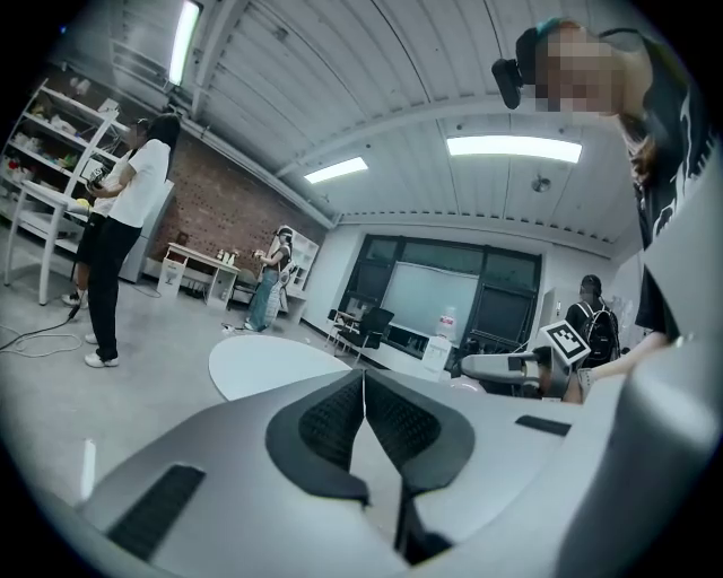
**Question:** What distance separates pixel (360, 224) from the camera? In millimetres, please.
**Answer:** In camera coordinates, pixel (360, 224) has a depth of 3860 mm.

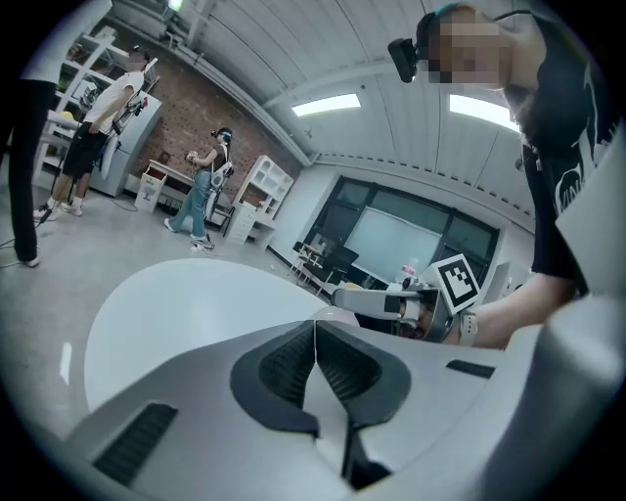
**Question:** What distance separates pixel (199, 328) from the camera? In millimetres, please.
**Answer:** In camera coordinates, pixel (199, 328) has a depth of 163 mm.

